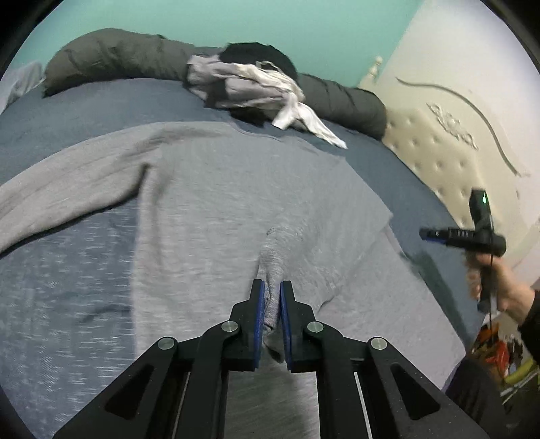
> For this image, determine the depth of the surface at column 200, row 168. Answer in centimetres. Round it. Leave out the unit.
29
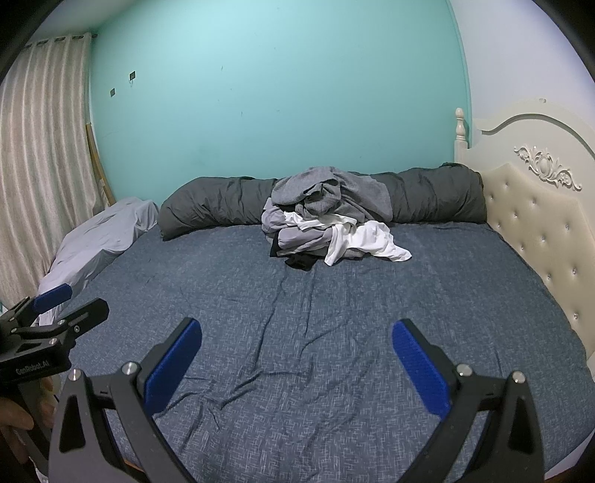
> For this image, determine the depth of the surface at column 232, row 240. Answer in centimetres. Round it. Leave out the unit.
102
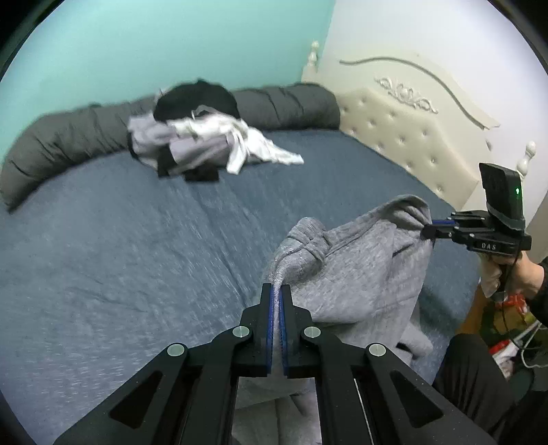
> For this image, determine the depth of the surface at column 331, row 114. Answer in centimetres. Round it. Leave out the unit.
103
